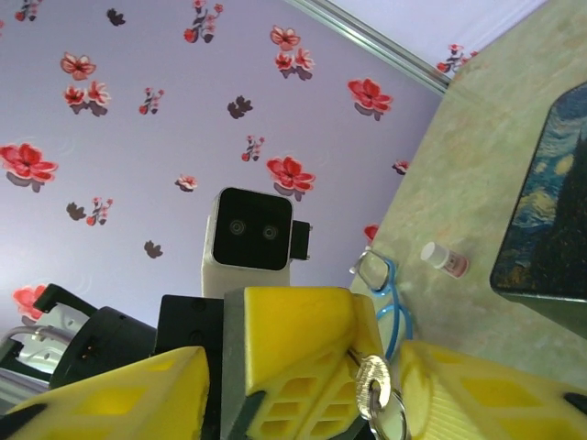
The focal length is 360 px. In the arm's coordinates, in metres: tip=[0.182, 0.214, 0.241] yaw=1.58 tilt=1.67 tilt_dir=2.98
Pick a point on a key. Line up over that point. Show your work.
Key: at (371, 384)
Going straight down, the gripper lands at: (313, 366)
Offset right in the picture ≈ 0.004 m
Offset up in the picture ≈ -0.002 m
Picture right, in the arm's axes = (cos(yaw), sin(yaw)) = (cos(1.58), sin(1.58)) = (-0.009, 1.000)
Picture up, in the arm's axes = (-sin(yaw), cos(yaw)) = (-1.000, -0.009)
Move = offset right × picture right + offset up × picture up = 0.004 × (-0.009, 1.000) + (-0.002) × (-1.000, -0.009) = (0.002, 0.004) m
Goal = tip + move = (0.182, 0.214) + (0.002, 0.004) = (0.184, 0.218) m
Distance to move = √(0.002² + 0.004²) = 0.004 m
Lined up already (within 0.02 m)? 0.004 < 0.02, so yes
